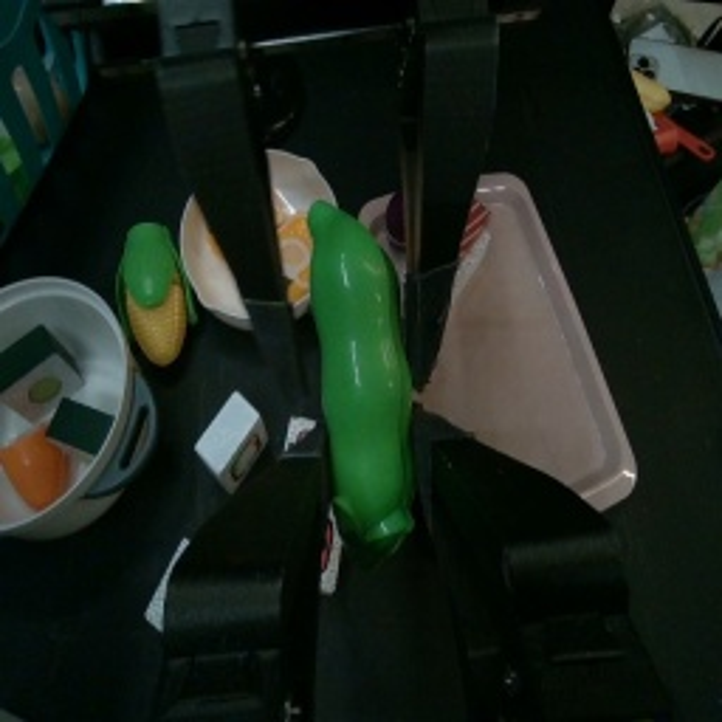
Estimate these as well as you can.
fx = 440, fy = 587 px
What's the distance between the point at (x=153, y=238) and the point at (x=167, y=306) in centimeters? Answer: 4.9 cm.
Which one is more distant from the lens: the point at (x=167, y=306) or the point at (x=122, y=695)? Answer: The point at (x=167, y=306).
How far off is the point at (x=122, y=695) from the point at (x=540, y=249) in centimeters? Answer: 40.0 cm.
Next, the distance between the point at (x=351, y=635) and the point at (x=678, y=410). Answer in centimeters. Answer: 28.7 cm.
